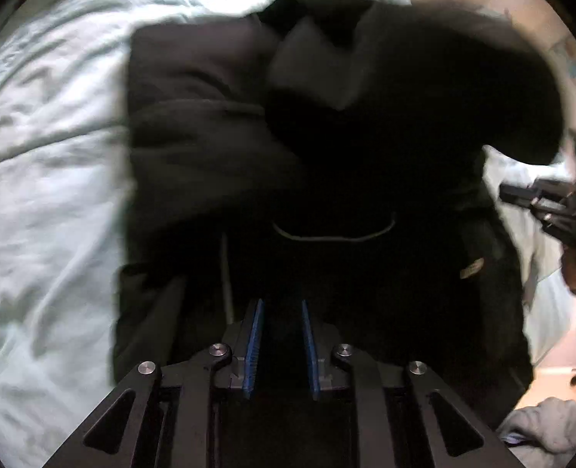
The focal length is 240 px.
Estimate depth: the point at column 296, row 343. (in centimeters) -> 13.2 centimeters
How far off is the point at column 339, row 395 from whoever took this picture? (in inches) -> 2.5 inches
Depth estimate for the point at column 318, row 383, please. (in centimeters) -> 6.5 centimeters
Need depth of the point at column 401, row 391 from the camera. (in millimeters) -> 59 millimeters
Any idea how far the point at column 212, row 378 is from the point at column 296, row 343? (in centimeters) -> 7.8 centimeters
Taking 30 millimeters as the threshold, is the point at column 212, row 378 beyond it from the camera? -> Yep
